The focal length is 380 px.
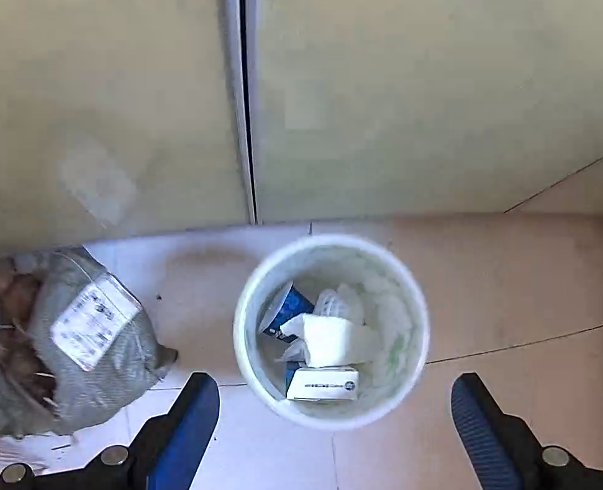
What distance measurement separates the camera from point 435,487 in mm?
461

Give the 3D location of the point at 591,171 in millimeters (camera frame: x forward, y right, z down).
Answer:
(332, 320, -92)

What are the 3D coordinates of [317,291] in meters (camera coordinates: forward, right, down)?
(0.461, 0.019, 0.056)

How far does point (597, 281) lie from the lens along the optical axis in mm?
555

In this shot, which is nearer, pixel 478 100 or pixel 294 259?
pixel 478 100

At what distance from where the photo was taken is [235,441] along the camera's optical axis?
460mm

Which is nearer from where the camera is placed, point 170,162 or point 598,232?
point 170,162

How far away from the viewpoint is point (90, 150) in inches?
9.25

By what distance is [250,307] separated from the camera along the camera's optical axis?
345 mm

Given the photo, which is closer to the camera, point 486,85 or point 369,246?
point 486,85

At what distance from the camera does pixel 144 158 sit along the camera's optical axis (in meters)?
0.26

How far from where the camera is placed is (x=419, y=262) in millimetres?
533

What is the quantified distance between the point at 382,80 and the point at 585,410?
68.3cm

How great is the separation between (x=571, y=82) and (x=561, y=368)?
1.754ft

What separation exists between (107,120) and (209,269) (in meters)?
0.32

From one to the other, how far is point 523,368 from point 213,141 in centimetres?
55.5

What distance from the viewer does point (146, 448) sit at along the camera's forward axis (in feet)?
0.25

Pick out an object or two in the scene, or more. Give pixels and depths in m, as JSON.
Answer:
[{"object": "round white trash bin", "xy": [248, 353], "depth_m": 0.330}, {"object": "blue wrapper", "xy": [290, 307], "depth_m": 0.446}, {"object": "white label", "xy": [93, 353], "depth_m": 0.414}]
